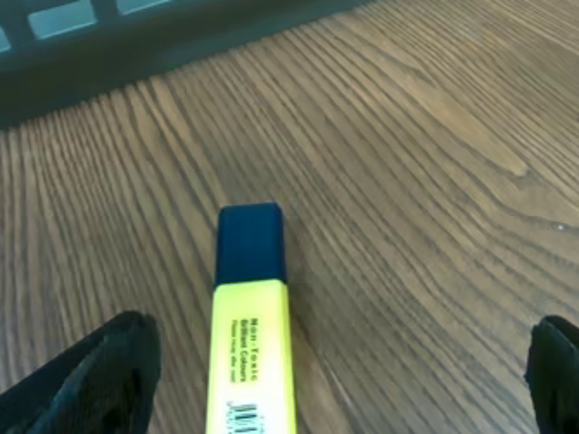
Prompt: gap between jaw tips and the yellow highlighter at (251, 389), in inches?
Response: 3.2

